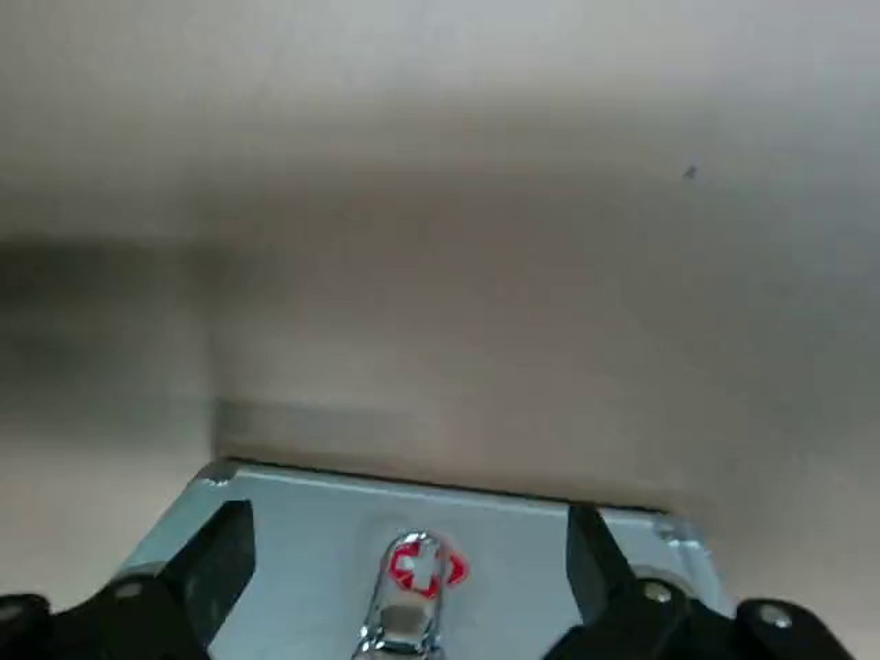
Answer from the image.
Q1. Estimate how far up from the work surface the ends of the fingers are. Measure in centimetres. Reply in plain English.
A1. I'd estimate 9.2 cm.

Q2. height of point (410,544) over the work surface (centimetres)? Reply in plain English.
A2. Its height is 4.9 cm.

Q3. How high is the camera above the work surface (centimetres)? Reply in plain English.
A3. The camera is at 20.8 cm.

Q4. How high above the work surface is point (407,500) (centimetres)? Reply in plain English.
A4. Its height is 1.9 cm.

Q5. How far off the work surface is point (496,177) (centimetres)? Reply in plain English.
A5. Its height is 0.0 cm.

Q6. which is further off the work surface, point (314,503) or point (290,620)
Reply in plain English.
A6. Point (290,620) is higher.

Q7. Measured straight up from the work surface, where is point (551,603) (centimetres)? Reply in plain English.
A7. Its height is 6.4 cm.

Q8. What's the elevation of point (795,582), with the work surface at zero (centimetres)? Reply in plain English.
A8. Its height is 0.0 cm.

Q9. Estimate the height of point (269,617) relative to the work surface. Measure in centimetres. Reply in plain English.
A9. Its height is 8.7 cm.

